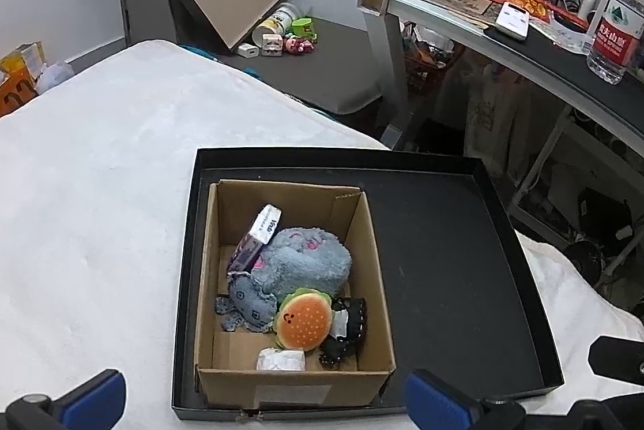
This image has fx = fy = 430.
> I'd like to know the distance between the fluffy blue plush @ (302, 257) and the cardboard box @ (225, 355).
11.8 cm.
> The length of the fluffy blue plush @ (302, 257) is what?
9.5 cm.
